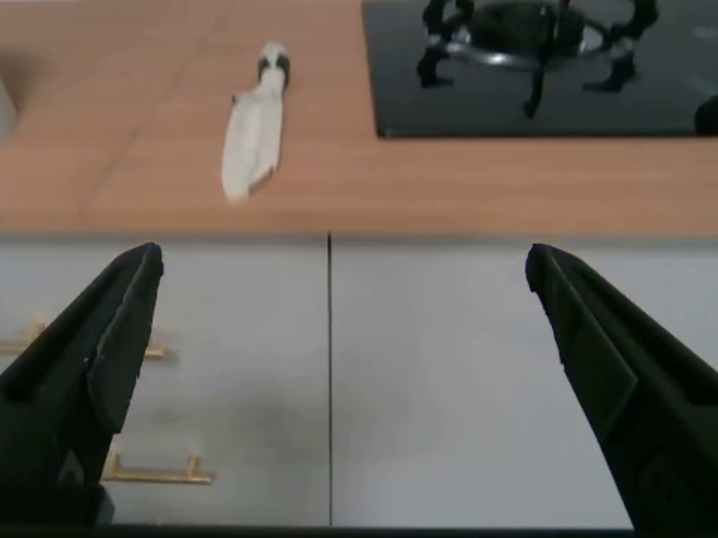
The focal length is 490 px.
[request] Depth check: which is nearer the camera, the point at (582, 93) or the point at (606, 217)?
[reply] The point at (606, 217).
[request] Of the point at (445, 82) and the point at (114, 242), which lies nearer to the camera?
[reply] The point at (114, 242).
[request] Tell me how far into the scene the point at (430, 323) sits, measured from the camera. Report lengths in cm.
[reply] 42.3 centimetres.
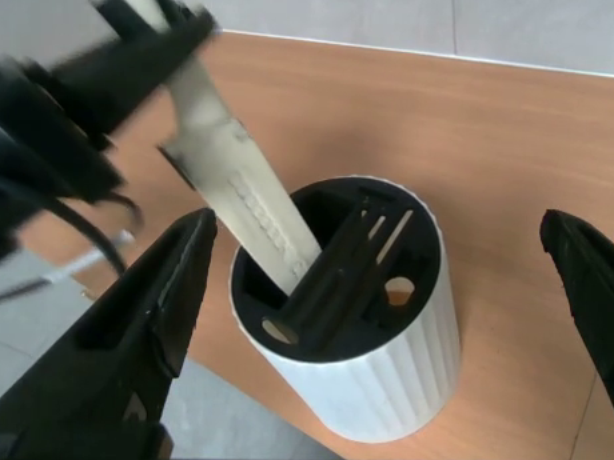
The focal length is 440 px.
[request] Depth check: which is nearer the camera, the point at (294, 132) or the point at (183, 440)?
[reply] The point at (294, 132).
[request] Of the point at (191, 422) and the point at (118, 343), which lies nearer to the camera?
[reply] The point at (118, 343).
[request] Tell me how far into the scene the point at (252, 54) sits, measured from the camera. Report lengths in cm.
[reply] 95.2 centimetres.
